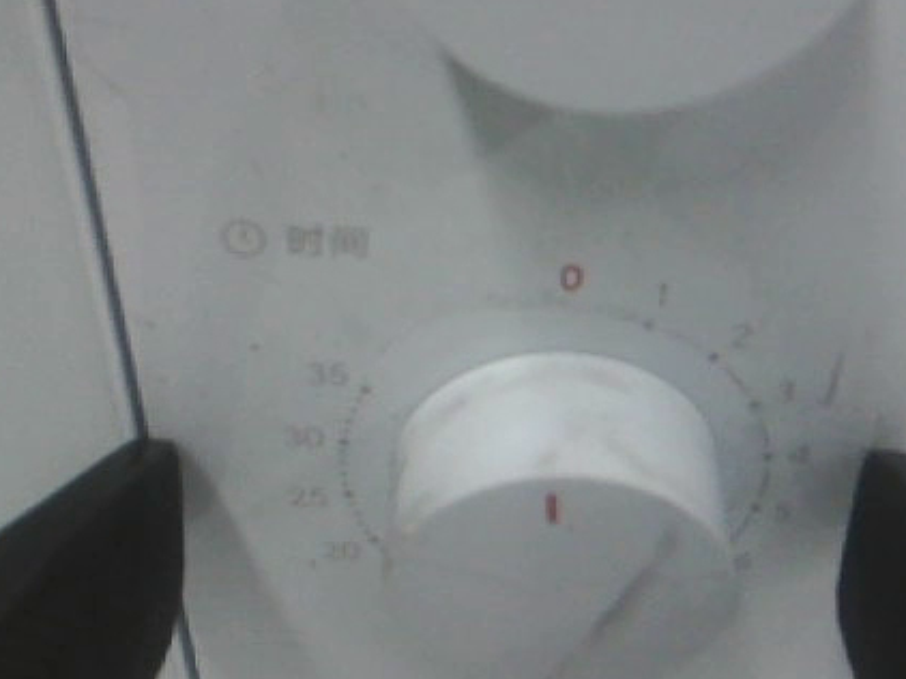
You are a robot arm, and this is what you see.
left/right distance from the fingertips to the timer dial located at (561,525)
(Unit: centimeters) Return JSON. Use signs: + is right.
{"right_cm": 0.3}
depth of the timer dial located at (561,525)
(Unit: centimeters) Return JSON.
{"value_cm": 10.2}
